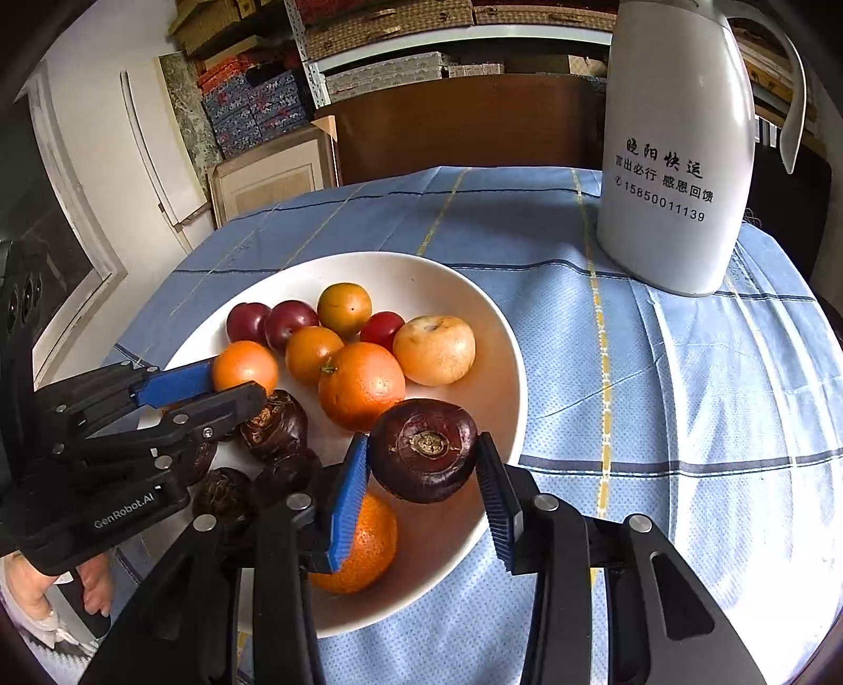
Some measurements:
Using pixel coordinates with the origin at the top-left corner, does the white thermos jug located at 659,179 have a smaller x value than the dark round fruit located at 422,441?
No
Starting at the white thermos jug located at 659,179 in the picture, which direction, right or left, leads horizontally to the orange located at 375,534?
Left
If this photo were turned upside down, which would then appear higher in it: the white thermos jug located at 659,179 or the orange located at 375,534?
The orange
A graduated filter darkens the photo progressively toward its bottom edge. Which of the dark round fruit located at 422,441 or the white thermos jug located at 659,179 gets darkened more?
The dark round fruit
